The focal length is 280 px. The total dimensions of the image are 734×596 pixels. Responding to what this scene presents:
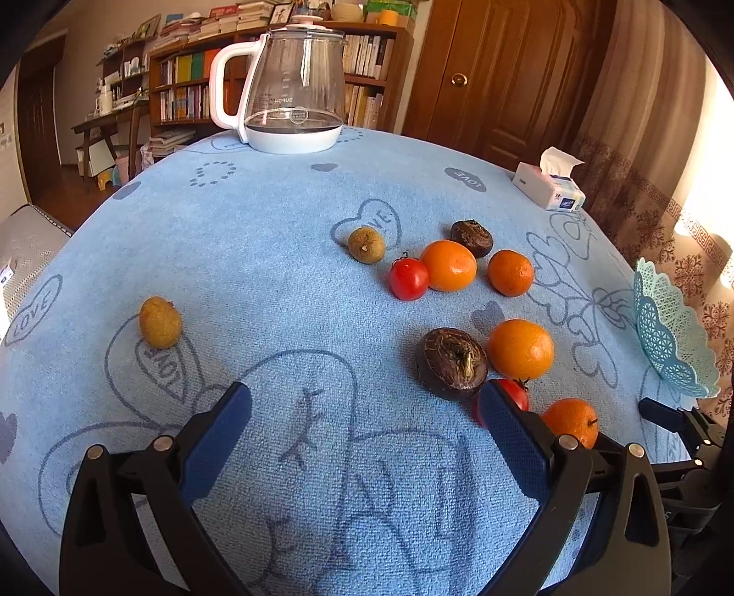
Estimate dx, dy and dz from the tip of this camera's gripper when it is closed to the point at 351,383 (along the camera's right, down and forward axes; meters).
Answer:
(-0.006, 0.006, 0.008)

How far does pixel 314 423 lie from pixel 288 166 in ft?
0.925

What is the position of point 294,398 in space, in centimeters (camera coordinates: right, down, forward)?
(-3.4, 4.7, 12.9)

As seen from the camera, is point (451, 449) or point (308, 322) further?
point (308, 322)

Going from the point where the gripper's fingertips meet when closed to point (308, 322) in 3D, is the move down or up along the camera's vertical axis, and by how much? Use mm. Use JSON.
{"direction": "up", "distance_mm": 23}

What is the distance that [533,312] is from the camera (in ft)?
0.666

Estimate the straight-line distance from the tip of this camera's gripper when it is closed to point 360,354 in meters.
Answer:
0.023

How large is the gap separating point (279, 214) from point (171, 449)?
0.669ft

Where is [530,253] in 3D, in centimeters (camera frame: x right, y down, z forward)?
(17.7, -5.2, 26.1)

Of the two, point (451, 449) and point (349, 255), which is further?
point (349, 255)

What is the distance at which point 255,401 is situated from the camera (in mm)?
122

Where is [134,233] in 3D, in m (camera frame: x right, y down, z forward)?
(-0.196, -0.059, 0.176)

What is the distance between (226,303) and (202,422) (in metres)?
0.096

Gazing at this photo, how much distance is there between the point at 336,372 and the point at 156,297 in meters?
0.108

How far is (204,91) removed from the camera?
1.093 m

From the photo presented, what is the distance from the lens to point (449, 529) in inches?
3.57

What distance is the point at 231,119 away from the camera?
0.306m

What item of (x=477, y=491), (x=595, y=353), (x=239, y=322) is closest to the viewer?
(x=477, y=491)

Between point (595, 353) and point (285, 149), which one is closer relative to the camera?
point (595, 353)

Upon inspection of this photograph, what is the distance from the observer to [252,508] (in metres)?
0.086

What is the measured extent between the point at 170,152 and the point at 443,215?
1948mm

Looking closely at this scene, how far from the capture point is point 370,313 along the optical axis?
0.568 ft

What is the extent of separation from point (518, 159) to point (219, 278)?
1.428m

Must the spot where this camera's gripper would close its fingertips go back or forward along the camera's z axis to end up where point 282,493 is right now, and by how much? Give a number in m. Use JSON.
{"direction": "back", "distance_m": 0.037}

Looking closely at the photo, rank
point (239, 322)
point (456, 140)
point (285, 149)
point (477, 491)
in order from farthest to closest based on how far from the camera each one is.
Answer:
point (456, 140) > point (285, 149) > point (239, 322) > point (477, 491)

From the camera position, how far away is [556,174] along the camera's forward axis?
14.86 inches

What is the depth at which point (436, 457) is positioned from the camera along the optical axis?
11.8 cm
